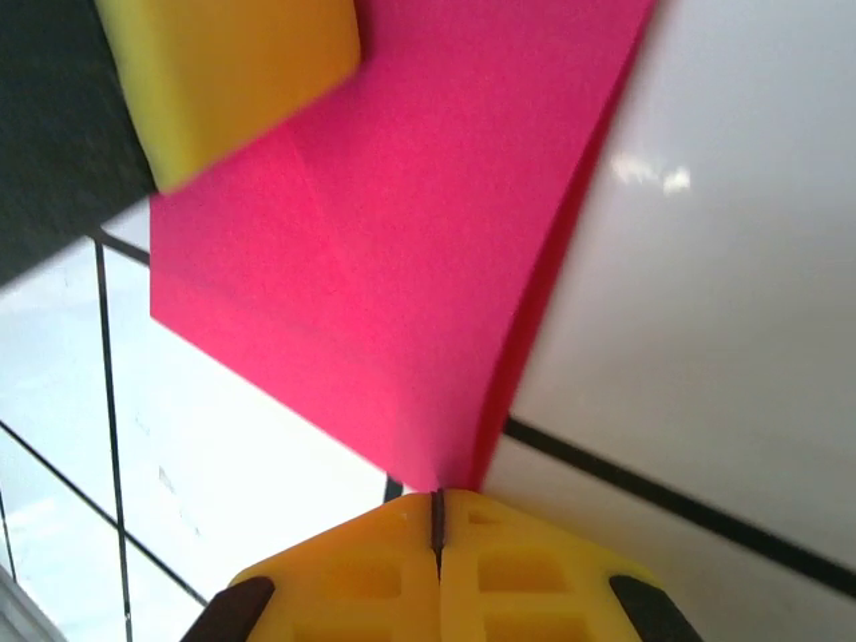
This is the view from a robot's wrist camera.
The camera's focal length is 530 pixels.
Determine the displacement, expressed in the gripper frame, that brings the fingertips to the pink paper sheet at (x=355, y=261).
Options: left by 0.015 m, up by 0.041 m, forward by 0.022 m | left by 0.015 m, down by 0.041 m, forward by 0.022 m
left by 0.015 m, up by 0.041 m, forward by 0.022 m
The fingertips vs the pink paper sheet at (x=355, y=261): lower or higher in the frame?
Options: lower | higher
lower
